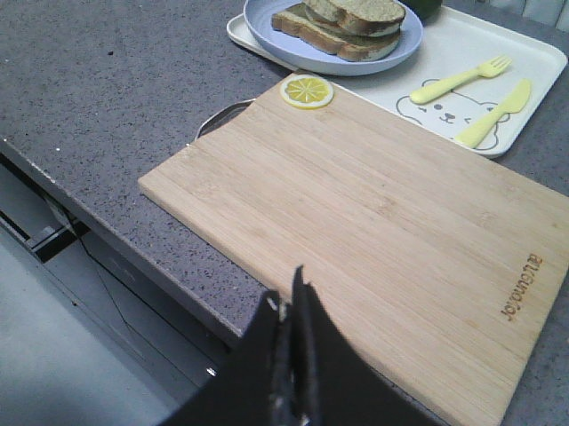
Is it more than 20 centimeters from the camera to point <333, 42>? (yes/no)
Yes.
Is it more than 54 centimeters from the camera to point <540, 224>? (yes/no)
No.
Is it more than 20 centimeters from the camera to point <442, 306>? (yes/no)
Yes.
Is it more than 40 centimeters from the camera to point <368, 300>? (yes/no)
No.
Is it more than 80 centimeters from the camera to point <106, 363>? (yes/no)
Yes.
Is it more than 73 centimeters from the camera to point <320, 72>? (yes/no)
No.
